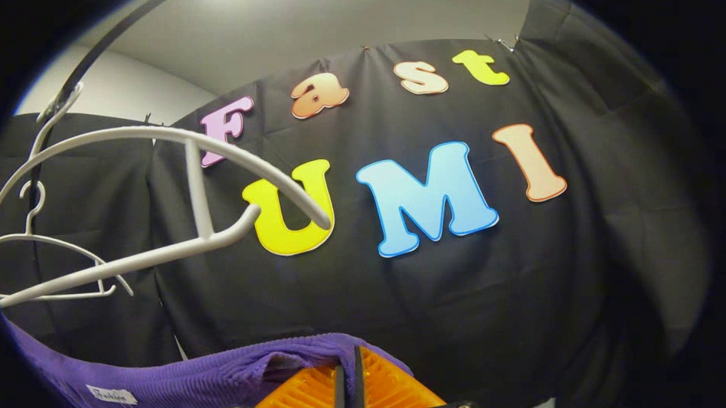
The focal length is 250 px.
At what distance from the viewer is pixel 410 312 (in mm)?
567

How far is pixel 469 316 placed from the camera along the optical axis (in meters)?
0.535

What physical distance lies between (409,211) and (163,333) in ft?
3.603

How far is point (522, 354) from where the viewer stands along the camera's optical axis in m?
0.473

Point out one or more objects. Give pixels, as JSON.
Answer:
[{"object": "tag", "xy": [110, 396]}]

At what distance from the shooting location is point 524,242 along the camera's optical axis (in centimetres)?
55.5

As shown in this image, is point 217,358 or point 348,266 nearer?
point 217,358

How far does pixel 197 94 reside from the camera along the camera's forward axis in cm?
202.4

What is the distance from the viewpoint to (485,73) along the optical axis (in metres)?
0.753

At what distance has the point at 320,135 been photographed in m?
0.785

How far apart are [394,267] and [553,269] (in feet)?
1.545

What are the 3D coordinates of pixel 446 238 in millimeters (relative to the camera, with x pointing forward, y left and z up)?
(602, -218, -96)

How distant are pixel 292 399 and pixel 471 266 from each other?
595 millimetres

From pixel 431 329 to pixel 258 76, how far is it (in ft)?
10.037

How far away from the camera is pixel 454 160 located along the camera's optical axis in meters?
0.656

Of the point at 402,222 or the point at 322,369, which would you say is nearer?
the point at 322,369

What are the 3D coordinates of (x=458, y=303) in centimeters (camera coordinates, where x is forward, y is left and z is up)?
(55.0, -25.2, -28.2)
